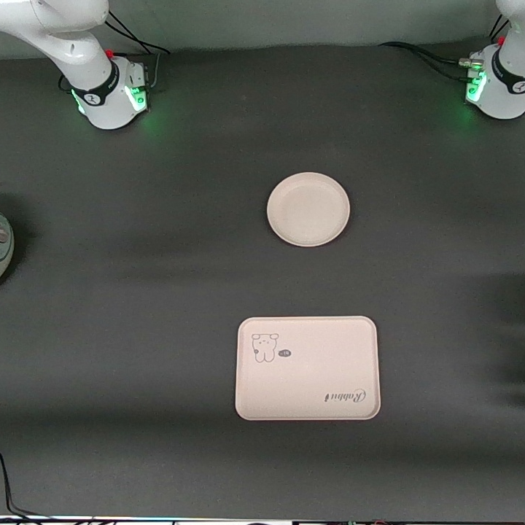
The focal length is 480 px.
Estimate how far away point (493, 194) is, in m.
1.15
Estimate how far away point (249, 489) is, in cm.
95.1
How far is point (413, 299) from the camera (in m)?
1.07
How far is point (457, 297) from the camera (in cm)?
106.6
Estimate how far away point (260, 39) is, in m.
1.33
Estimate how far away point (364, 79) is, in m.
1.27
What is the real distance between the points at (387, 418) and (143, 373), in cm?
53.1
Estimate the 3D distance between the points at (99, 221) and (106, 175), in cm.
13.0
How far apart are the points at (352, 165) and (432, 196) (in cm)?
21.2
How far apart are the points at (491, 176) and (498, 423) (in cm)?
57.7
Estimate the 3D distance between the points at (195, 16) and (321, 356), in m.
0.94
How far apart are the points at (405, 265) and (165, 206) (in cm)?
60.0
